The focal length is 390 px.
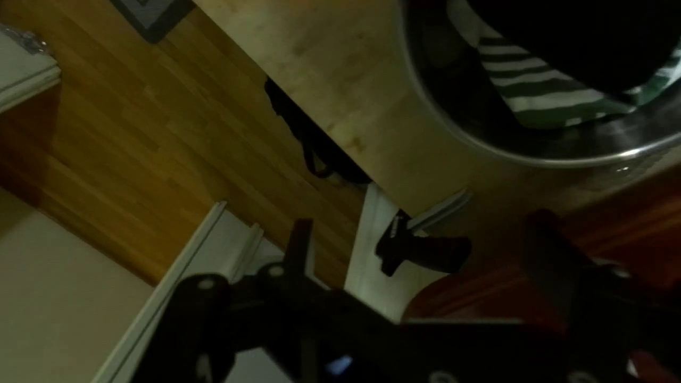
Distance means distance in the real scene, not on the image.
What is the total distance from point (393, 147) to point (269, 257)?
147.1cm

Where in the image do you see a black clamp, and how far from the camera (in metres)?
[425,252], 0.464 metres

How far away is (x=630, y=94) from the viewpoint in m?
0.287

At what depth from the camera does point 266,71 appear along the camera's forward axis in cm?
44.3

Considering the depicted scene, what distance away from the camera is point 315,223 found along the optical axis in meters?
1.787

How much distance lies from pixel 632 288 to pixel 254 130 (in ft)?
4.993

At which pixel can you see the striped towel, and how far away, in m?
(548,90), 0.284 m

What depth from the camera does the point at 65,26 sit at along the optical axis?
139.3 centimetres

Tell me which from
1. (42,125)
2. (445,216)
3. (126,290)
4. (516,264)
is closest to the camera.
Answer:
(516,264)

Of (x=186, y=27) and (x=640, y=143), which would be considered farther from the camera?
(x=186, y=27)

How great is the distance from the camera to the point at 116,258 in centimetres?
220.3

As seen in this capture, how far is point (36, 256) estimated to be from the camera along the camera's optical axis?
1923mm

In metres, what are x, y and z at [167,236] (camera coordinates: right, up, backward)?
(-0.903, -0.225, -2.009)

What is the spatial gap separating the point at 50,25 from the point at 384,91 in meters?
1.539

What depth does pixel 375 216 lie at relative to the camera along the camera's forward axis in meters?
1.014

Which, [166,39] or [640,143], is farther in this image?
[166,39]

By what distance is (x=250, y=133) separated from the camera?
5.089 feet

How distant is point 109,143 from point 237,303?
1892 mm

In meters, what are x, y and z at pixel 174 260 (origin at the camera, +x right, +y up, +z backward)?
(-0.915, -0.365, -2.120)
